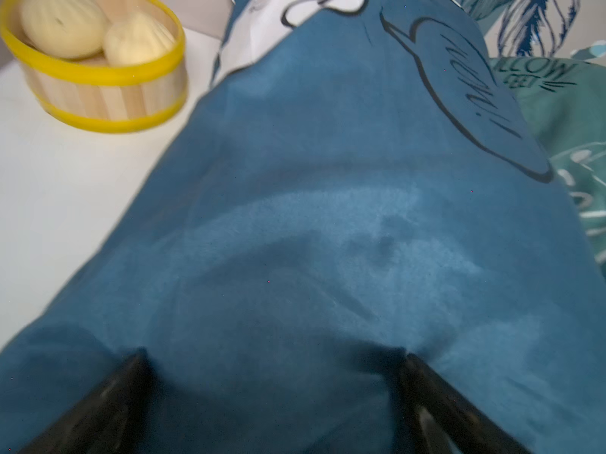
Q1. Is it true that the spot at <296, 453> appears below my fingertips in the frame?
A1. Yes.

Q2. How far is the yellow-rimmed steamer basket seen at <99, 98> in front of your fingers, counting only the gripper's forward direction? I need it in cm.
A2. The yellow-rimmed steamer basket seen at <99, 98>: 20.2 centimetres.

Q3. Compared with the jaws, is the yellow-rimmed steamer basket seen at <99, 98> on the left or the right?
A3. I'd say left.

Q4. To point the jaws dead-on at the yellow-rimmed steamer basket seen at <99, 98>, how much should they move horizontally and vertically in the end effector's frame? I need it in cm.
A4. Move the gripper 16.2 centimetres left and 7.8 centimetres up.

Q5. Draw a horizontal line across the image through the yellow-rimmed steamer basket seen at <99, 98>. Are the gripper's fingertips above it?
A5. No.

